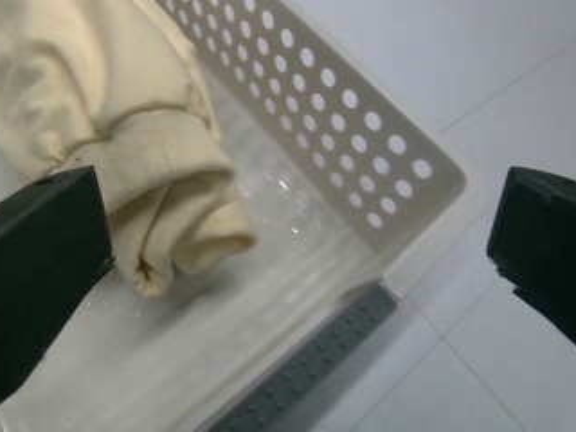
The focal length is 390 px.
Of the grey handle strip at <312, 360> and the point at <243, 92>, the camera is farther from the point at <243, 92>.
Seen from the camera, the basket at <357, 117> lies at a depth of 7.1 inches.
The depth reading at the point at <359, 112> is 7.0 inches.
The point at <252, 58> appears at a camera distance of 8.6 inches.
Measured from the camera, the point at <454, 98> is 11.6 inches away.
